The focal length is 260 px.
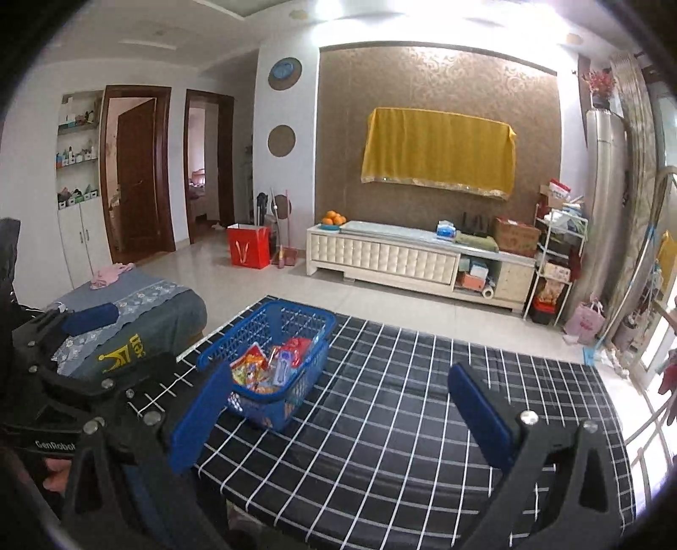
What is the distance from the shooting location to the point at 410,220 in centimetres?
198.3

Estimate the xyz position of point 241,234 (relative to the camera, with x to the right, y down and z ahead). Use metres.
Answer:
(-0.838, -0.456, 2.086)

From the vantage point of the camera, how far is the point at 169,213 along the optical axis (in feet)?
8.195

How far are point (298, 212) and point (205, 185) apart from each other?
2.390m

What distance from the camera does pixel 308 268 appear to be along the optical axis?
210.8cm

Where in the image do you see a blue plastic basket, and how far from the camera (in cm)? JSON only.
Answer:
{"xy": [313, 322], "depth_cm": 56.5}

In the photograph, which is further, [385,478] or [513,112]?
[513,112]

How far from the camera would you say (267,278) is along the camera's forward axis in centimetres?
204.4

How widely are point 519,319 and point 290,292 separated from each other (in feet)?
5.527

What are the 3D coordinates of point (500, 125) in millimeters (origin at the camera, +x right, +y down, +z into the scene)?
(1175, -1181, 1342)

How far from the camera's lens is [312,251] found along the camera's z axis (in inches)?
79.59

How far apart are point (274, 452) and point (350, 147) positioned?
2.129 m

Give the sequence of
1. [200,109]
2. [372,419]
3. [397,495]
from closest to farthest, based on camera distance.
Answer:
[397,495]
[372,419]
[200,109]

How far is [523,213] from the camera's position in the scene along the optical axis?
5.201 ft

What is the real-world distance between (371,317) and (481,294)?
83.7cm

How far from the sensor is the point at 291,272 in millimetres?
2152

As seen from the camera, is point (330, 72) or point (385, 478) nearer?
point (385, 478)

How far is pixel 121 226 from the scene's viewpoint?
2.578 meters
